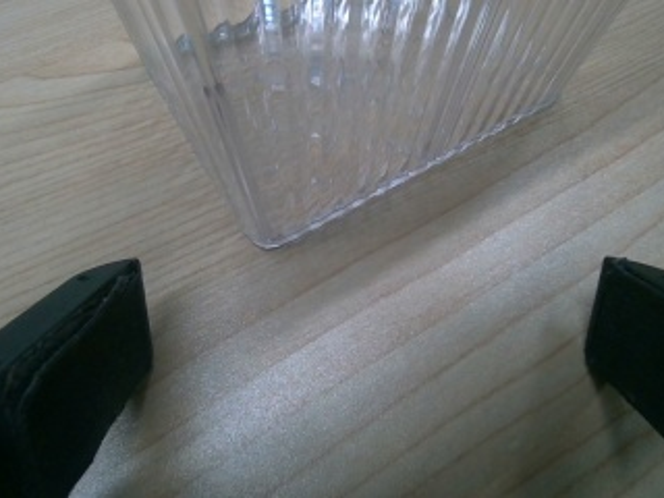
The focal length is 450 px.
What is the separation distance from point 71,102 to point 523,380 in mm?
149

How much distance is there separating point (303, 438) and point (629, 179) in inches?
4.28

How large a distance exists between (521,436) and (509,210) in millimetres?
55

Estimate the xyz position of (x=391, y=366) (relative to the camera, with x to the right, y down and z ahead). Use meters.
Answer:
(0.013, 0.026, 0.100)

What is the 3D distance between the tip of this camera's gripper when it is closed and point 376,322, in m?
0.014

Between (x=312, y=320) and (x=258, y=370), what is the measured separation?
0.054 feet

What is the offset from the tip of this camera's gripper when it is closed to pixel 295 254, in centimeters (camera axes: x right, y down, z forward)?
(-1.6, -0.5, 0.0)

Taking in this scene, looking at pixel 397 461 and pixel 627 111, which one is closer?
pixel 397 461

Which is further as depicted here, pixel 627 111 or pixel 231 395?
pixel 627 111

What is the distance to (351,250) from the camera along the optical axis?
11.3 centimetres

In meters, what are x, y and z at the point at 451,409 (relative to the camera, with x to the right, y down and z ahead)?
(0.025, 0.034, 0.094)

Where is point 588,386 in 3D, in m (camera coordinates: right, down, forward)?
(0.054, 0.029, 0.095)

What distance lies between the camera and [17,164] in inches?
4.98

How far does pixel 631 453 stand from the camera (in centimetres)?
8.3

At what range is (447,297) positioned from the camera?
0.349 ft

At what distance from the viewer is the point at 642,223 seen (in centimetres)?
11.6

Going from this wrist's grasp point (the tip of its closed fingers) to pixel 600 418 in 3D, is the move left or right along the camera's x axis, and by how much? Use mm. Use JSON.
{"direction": "right", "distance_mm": 48}

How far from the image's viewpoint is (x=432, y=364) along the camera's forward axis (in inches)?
3.91

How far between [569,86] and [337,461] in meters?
0.128

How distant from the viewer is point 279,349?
10.1 centimetres

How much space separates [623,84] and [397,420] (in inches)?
4.85

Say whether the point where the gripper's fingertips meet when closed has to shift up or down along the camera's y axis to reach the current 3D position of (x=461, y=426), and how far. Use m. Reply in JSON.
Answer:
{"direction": "down", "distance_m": 0.030}

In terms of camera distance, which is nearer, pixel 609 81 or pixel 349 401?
pixel 349 401

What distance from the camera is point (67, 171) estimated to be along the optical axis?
12.5 cm

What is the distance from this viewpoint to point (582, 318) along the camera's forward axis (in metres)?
0.105
